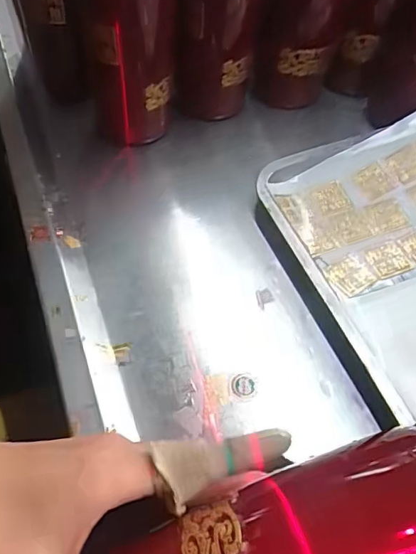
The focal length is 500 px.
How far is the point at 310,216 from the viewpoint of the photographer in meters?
0.448

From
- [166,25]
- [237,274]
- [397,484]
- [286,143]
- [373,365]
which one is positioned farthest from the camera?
[286,143]

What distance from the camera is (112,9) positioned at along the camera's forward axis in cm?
45.8

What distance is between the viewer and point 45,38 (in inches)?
20.11

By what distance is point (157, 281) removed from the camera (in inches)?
16.13

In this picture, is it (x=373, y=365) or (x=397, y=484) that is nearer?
(x=397, y=484)

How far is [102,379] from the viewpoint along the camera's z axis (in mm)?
354

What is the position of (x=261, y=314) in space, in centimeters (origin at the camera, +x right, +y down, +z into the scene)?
(4.1, 3.0, 39.6)

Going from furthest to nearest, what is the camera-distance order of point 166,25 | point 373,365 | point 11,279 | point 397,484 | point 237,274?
1. point 11,279
2. point 166,25
3. point 237,274
4. point 373,365
5. point 397,484

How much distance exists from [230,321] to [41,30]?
359 mm

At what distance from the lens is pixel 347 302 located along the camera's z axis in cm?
40.1

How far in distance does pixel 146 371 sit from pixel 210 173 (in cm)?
22.3

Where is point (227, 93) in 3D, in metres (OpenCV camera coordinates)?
(0.020, -0.191, 0.526)

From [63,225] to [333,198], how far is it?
9.69 inches

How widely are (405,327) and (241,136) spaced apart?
249 mm

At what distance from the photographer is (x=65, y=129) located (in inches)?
22.94

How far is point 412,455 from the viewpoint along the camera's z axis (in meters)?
0.217

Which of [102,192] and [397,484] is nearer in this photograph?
[397,484]

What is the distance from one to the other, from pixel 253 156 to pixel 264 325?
0.190m

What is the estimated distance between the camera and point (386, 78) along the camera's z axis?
0.552 m

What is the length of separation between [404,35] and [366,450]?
1.532ft

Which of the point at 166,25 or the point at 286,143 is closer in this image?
the point at 166,25

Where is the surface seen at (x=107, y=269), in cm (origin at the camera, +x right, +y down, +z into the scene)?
(-8.7, -0.7, 41.9)
